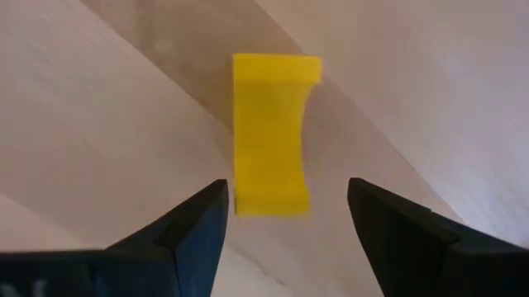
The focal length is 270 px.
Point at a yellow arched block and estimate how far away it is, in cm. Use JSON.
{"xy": [269, 131], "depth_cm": 10.4}
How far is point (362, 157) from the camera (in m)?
0.125
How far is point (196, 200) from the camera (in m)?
0.083
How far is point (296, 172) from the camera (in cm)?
10.7
